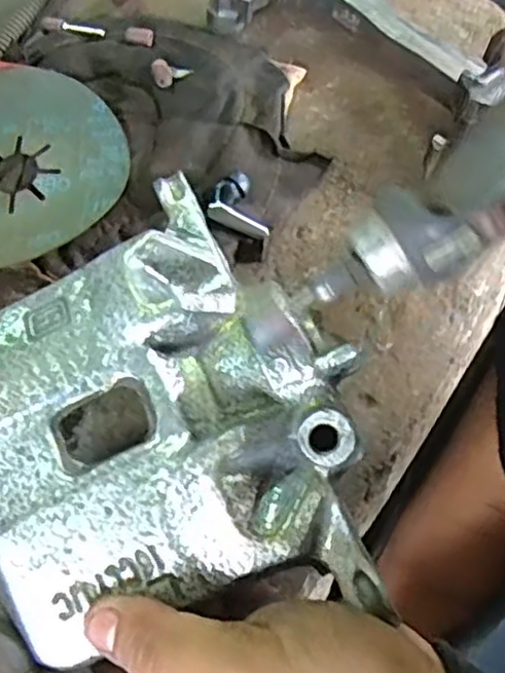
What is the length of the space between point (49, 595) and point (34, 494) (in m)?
0.03

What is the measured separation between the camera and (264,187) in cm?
33.8

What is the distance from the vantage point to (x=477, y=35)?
37.4 cm

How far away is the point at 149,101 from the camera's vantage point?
0.36 meters

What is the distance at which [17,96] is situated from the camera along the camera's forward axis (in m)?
0.35

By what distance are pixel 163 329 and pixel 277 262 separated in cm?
11.1

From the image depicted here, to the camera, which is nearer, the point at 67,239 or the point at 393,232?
the point at 393,232

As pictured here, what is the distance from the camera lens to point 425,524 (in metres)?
0.44

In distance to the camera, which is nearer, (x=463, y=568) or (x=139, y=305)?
(x=139, y=305)

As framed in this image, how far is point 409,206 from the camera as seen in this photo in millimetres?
208

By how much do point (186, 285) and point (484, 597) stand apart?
286mm

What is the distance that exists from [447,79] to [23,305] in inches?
9.26

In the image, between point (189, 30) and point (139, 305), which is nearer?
point (139, 305)

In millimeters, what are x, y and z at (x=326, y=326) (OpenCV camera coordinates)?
(33, -5, 317)

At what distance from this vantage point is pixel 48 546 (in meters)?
0.22

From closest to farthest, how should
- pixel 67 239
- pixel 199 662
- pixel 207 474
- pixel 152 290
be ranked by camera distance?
pixel 199 662
pixel 207 474
pixel 152 290
pixel 67 239

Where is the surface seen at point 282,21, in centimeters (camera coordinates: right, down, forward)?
(1.7, -17.7, 38.3)

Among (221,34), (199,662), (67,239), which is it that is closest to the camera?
(199,662)

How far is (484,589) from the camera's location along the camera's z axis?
421 mm

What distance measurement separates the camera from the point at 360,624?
0.20 metres

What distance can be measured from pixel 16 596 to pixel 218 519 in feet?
0.22

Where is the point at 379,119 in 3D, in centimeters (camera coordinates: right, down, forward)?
(6.5, -11.2, 35.7)

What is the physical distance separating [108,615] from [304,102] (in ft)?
0.87
